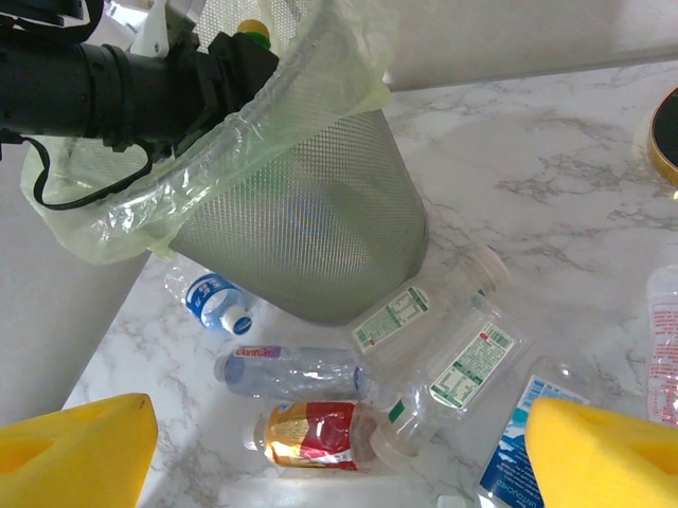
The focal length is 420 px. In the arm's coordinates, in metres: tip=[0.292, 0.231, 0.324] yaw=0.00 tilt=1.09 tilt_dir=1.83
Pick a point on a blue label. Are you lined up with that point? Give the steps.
Blue label: at (510, 481)
Where the gripper would land if lowered straight down: (522, 506)
Gap right in the picture ≈ 0.001 m
Gap up in the picture ≈ 0.012 m
Picture right, in the arm's axes = (cos(yaw), sin(yaw)) = (cos(0.00), sin(0.00)) = (1.000, 0.000)
Picture up, in the arm's axes = (-sin(yaw), cos(yaw)) = (0.000, 1.000)
Move = gap right × picture right + gap up × picture up = 0.001 × (1.000, 0.000) + 0.012 × (0.000, 1.000) = (0.001, 0.012) m
Target = tip + move = (0.292, 0.231) + (0.001, 0.012) = (0.293, 0.243) m
Distance to move = √(0.001² + 0.012²) = 0.012 m
Lined up (within 0.02 m)? 0.012 < 0.02, so yes
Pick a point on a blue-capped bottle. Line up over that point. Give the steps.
Blue-capped bottle: at (213, 298)
Where the gripper would land if lowered straight down: (522, 506)
Gap right in the picture ≈ -0.297 m
Gap up in the picture ≈ 0.222 m
Picture right, in the arm's axes = (cos(yaw), sin(yaw)) = (cos(0.00), sin(0.00)) = (1.000, 0.000)
Picture up, in the arm's axes = (-sin(yaw), cos(yaw)) = (0.000, 1.000)
Move = gap right × picture right + gap up × picture up = -0.297 × (1.000, 0.000) + 0.222 × (0.000, 1.000) = (-0.297, 0.222) m
Target = tip + move = (0.292, 0.231) + (-0.297, 0.222) = (-0.005, 0.453) m
Distance to move = √((-0.297)² + 0.222²) = 0.371 m
Lined up before the move (within 0.02 m)? 0.371 ≥ 0.02, so no
